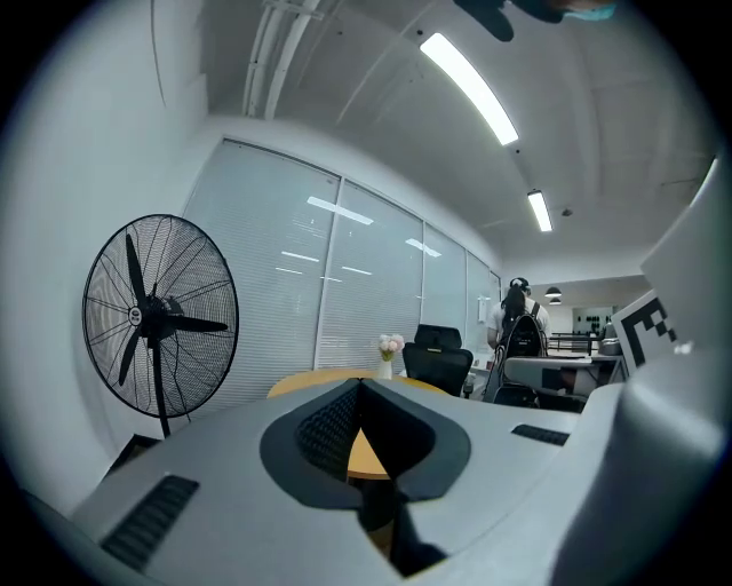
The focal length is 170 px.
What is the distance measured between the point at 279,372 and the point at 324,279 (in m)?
0.74

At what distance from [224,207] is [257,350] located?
999mm

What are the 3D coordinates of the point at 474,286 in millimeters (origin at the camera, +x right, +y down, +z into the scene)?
(1851, -128, 2669)

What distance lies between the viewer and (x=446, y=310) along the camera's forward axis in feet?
7.02

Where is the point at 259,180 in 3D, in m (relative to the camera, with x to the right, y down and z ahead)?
(-0.798, -0.855, 1.035)

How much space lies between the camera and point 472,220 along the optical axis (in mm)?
2855

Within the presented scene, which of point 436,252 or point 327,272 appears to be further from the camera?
point 436,252

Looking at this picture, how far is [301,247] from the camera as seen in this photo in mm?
1201

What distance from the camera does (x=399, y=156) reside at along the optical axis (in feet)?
6.15

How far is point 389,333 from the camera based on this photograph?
1.59 m

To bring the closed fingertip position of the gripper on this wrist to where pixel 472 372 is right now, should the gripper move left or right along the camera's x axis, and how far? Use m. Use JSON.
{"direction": "right", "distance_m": 1.051}

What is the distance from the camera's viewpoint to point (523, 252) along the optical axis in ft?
10.71

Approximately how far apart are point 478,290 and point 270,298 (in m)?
3.17

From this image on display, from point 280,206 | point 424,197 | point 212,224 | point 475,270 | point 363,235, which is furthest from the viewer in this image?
point 475,270

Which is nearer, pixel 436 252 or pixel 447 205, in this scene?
pixel 436 252

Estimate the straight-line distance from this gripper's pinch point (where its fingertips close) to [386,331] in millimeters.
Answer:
1495

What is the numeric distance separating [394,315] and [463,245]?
1894 mm

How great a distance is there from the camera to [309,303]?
3.974ft

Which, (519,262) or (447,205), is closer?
(447,205)

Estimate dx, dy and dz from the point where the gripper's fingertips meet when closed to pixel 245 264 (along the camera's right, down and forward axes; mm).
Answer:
(-795, -245, 880)

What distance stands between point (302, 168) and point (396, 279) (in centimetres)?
131.9

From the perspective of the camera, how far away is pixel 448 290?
220.4cm

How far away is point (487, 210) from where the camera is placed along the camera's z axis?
112.16 inches

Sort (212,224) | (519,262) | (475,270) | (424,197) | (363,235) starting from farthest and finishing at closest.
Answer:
(519,262)
(475,270)
(424,197)
(363,235)
(212,224)

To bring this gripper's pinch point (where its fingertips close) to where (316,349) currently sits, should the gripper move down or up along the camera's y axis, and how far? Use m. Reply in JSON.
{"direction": "down", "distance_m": 0.354}

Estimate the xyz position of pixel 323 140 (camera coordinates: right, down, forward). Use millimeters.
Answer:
(-410, -1489, 1316)

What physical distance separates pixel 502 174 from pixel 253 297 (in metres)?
3.64
